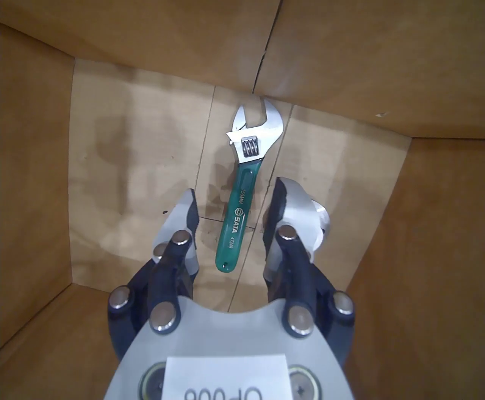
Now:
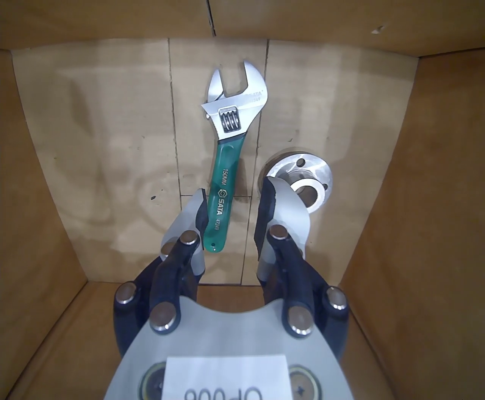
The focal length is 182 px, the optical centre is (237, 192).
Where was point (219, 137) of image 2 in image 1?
[240, 160]
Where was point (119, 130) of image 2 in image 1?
[149, 145]
